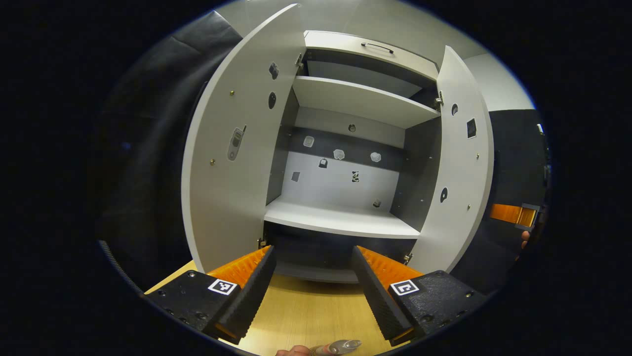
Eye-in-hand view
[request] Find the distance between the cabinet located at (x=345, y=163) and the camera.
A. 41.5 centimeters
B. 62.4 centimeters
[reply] B
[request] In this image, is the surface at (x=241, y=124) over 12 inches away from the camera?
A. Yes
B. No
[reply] B
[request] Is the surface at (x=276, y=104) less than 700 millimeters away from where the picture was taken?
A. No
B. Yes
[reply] B
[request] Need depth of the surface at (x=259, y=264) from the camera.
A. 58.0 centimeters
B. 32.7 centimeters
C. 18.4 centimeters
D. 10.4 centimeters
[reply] D
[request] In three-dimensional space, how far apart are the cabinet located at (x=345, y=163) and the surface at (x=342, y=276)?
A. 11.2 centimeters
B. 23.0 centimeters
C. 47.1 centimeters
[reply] C
